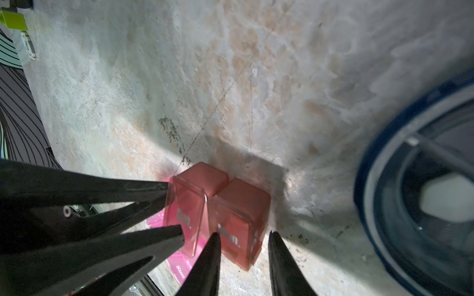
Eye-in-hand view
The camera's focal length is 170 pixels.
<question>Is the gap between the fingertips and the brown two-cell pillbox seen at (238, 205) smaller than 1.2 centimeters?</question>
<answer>No.</answer>
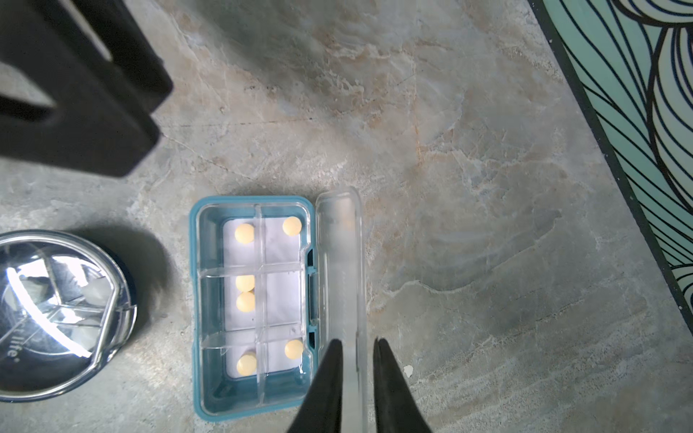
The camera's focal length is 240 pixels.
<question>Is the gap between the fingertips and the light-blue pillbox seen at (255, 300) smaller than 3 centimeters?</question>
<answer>No.</answer>
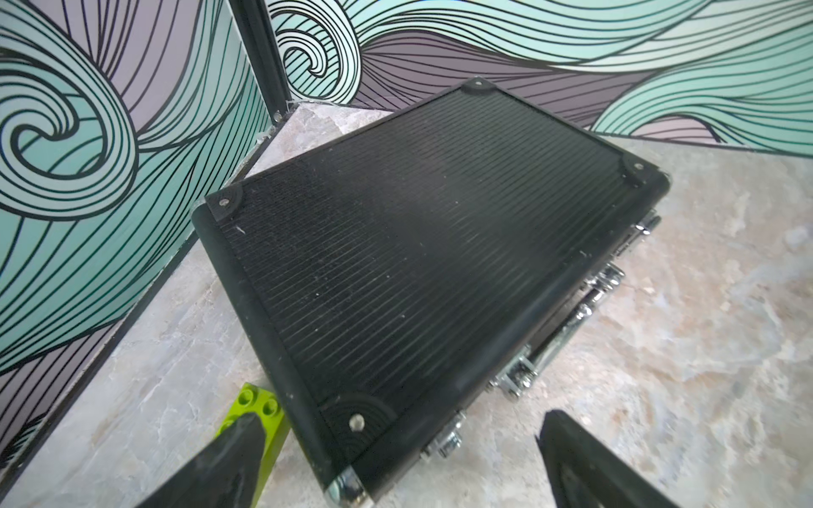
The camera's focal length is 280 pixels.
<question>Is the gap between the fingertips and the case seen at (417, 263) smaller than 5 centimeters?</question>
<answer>No.</answer>
